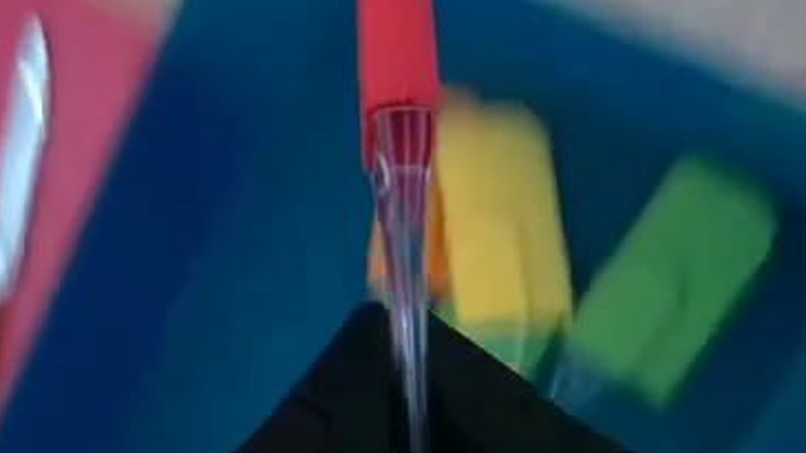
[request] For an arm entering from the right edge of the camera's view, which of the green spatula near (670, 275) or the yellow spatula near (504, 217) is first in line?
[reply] the green spatula
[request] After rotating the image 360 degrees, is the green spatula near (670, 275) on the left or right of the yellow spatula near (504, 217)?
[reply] right
